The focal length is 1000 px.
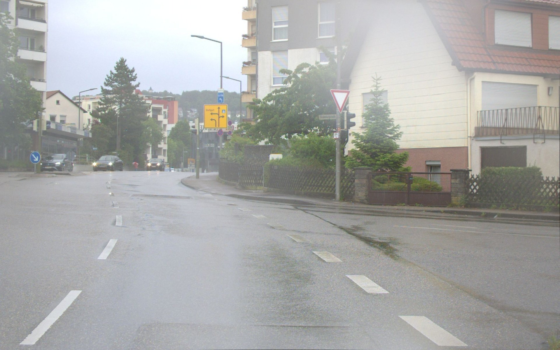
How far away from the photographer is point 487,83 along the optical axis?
32.6 meters

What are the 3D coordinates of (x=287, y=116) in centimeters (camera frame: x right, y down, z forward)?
(40, -228, 4185)

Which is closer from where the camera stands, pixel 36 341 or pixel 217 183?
pixel 36 341

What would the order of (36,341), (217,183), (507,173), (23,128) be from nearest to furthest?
(36,341), (507,173), (217,183), (23,128)

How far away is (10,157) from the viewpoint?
75.7 metres

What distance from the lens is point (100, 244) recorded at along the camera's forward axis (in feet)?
51.7

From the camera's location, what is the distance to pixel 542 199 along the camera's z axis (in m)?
29.2

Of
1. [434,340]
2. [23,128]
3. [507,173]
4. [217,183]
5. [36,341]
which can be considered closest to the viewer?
[36,341]

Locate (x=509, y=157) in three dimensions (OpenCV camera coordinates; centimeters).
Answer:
(730, -43, 3145)

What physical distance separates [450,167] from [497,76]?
338 cm

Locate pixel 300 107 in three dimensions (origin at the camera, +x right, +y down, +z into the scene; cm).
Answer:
(96, -270, 4238)

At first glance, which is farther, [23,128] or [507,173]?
[23,128]

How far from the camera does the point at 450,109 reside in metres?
33.8

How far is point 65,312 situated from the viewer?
9.49 m

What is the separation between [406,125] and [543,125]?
16.3 feet

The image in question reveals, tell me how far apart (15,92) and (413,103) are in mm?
47387

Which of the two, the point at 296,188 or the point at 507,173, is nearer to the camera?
the point at 507,173

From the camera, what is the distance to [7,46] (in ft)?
235

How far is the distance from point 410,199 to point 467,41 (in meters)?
6.21

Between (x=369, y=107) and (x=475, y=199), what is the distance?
33.8 ft

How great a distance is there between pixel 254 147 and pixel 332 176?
21.0 m

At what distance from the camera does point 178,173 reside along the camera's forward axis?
62.5 m

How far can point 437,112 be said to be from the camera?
34364 mm
